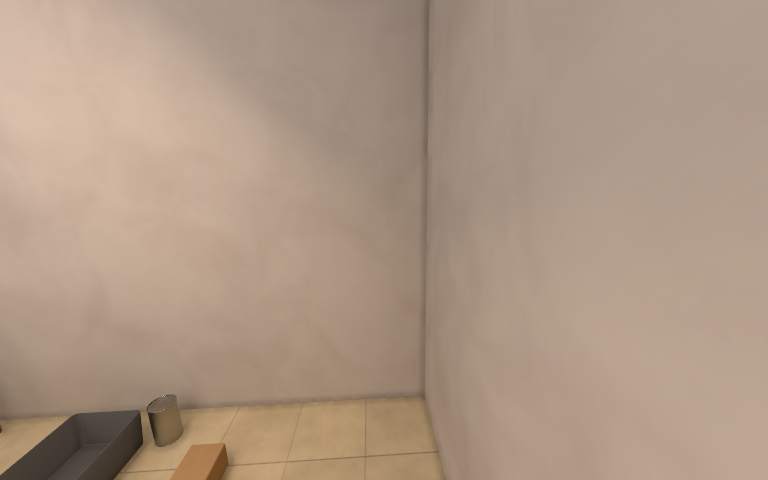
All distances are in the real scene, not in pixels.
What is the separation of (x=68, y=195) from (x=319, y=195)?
1171 millimetres

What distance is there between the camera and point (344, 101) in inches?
53.83

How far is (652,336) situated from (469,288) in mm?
579

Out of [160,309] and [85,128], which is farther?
[160,309]

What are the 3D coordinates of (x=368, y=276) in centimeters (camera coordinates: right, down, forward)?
(-8.2, 19.3, 156.7)

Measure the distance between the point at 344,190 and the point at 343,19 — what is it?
73.7cm

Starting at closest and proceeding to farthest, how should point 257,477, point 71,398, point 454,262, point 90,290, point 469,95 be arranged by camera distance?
point 469,95, point 454,262, point 257,477, point 90,290, point 71,398

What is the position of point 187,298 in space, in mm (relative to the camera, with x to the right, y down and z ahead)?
(-1022, 304, 1542)

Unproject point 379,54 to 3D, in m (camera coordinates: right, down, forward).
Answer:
(-0.020, -0.832, 1.331)

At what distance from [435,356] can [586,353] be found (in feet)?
3.539

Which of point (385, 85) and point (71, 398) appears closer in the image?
point (385, 85)

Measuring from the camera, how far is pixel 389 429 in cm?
152.9

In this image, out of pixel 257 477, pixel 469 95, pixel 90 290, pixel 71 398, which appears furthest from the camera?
pixel 71 398

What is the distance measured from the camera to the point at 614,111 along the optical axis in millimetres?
349

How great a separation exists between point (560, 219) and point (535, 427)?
387mm

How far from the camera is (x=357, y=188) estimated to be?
1460 mm

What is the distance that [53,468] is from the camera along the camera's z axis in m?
1.331

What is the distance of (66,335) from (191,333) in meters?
0.633

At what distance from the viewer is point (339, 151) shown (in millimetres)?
1416

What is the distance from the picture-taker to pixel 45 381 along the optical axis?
5.270 ft

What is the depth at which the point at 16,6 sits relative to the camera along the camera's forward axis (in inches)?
48.02

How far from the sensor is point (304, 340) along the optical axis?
64.27 inches

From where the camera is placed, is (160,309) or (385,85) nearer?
(385,85)
